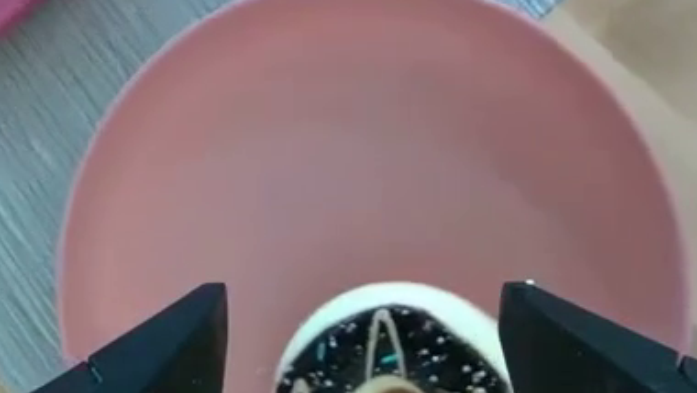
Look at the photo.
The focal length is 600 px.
i need the depth for the lighter pink plate located at (360, 125)
0.209 meters
i need the depth for the spot at (672, 313)
0.169 meters
i need the depth for the spot at (103, 17)
0.235 meters
i need the depth for the spot at (79, 193)
0.199 meters
i need the depth for the spot at (48, 311)
0.232 meters
i need the depth for the spot at (582, 4)
0.207 meters
